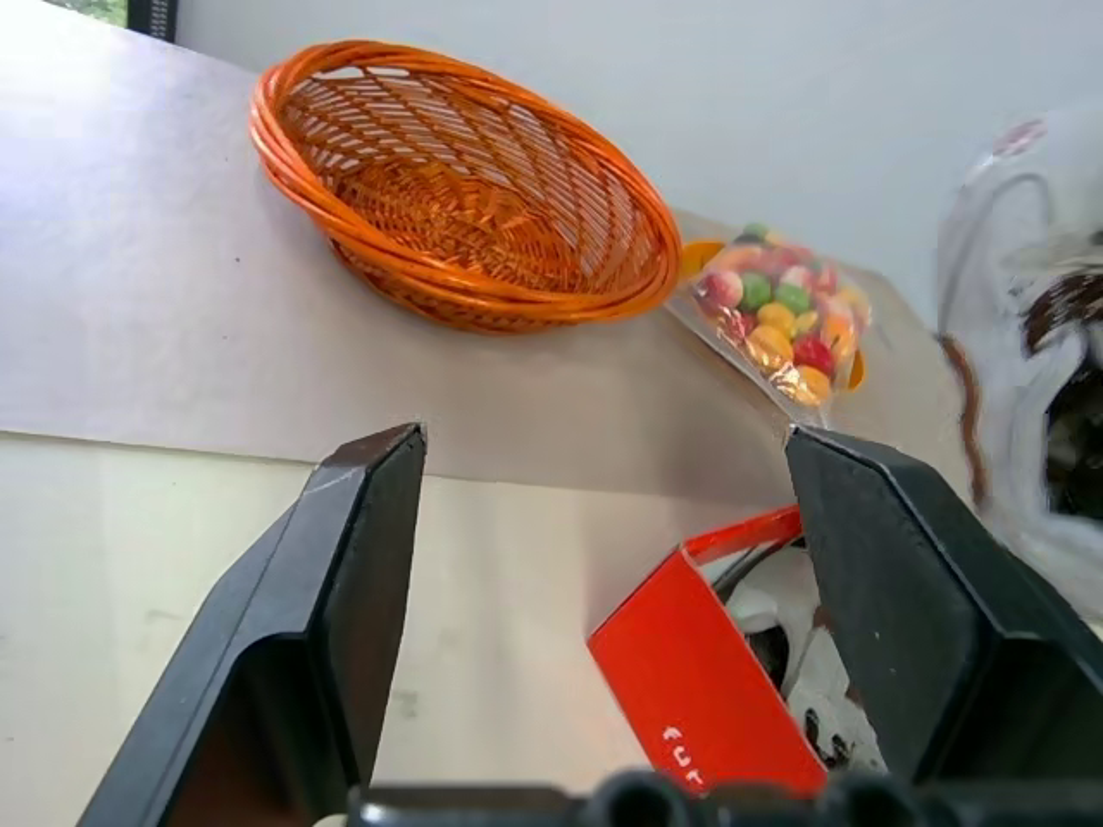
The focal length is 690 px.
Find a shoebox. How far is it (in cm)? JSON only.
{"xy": [709, 691], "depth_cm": 22.4}
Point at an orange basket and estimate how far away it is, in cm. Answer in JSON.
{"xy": [464, 181], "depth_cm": 42.3}
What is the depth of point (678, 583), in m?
0.233
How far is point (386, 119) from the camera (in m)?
0.387
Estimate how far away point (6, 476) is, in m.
0.213
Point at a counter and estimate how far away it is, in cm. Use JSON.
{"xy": [157, 295], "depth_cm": 28.6}
